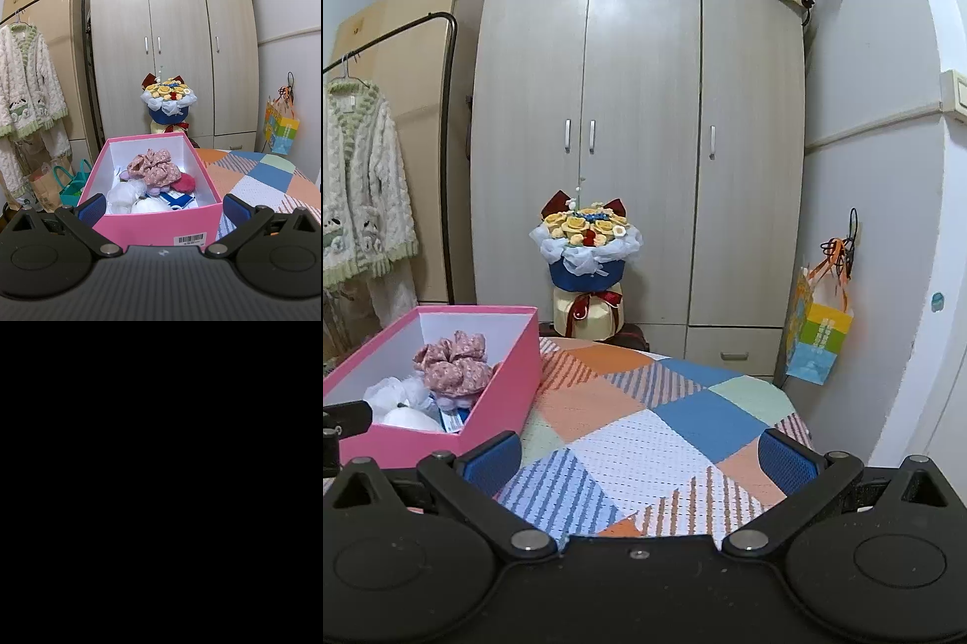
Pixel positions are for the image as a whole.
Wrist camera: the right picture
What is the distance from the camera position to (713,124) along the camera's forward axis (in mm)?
995

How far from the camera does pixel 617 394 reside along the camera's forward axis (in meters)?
0.52

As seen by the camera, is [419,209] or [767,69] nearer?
[767,69]

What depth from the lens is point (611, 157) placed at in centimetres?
102.0

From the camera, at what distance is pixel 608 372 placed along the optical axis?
57.8cm

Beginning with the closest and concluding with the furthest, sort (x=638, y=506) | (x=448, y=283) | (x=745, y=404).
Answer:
(x=638, y=506) → (x=745, y=404) → (x=448, y=283)

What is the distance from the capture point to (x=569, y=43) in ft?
2.88

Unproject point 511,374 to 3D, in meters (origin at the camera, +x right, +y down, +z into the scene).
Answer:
(-0.142, 0.056, 0.376)

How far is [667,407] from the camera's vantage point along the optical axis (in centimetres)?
49.1

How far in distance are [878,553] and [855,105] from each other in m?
1.05

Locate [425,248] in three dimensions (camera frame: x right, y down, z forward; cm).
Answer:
(-80.8, -28.7, 118.0)

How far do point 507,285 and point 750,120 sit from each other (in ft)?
3.05

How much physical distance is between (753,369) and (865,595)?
4.297 ft

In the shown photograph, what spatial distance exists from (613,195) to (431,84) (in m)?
0.83

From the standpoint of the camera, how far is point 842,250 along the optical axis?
2.566 feet

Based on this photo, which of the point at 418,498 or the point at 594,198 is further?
the point at 594,198

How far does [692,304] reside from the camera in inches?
46.88

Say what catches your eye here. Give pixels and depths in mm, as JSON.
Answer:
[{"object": "patchwork tablecloth", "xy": [659, 421], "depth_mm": 456}]
